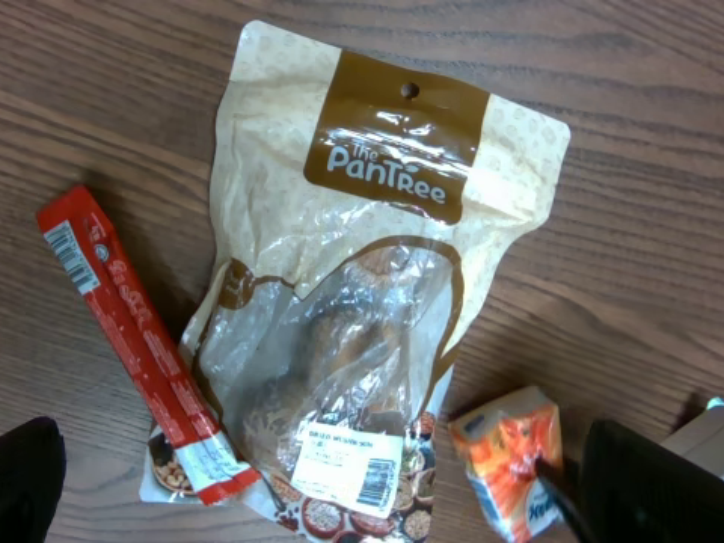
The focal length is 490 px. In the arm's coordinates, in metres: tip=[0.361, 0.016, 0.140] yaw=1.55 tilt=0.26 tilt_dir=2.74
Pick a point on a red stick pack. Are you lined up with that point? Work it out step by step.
Red stick pack: pixel (71, 219)
Where the gripper would land: (288, 291)
Error right in the image ≈ -0.094 m
Error up in the image ≈ 0.030 m
Image right, in the arm's axes = (cos(yaw), sin(yaw)) = (cos(1.55), sin(1.55)) = (0.021, 1.000)
Image up, in the arm's axes = (-sin(yaw), cos(yaw)) = (-1.000, 0.021)
Move = error right * image right + error up * image up = -0.094 * (0.021, 1.000) + 0.030 * (-1.000, 0.021) = (-0.032, -0.093) m
New position = tip + move = (0.361, 0.016) + (-0.032, -0.093) = (0.329, -0.077) m
Length of the move = sqrt((-0.032)^2 + (-0.093)^2) = 0.098 m
Lined up (within 0.02 m)? 0.098 >= 0.02, so no
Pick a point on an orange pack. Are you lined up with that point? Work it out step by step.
Orange pack: pixel (504, 435)
Where the gripper would land: (288, 291)
Error right in the image ≈ 0.107 m
Error up in the image ≈ -0.075 m
Image right, in the arm's axes = (cos(yaw), sin(yaw)) = (cos(1.55), sin(1.55)) = (0.021, 1.000)
Image up, in the arm's axes = (-sin(yaw), cos(yaw)) = (-1.000, 0.021)
Move = error right * image right + error up * image up = 0.107 * (0.021, 1.000) + (-0.075) * (-1.000, 0.021) = (0.077, 0.105) m
New position = tip + move = (0.361, 0.016) + (0.077, 0.105) = (0.438, 0.121) m
Length of the move = sqrt(0.077^2 + 0.105^2) = 0.130 m
Lined up (within 0.02 m)? 0.130 >= 0.02, so no
